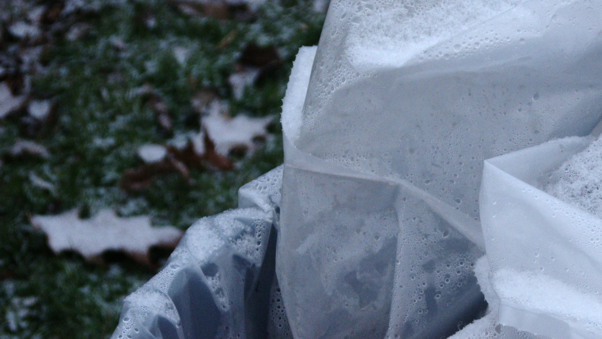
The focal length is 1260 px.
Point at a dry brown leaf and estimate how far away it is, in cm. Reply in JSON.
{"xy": [105, 234], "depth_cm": 121.6}
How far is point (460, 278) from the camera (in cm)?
78.8
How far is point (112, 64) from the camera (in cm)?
140.5
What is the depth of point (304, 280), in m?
0.782
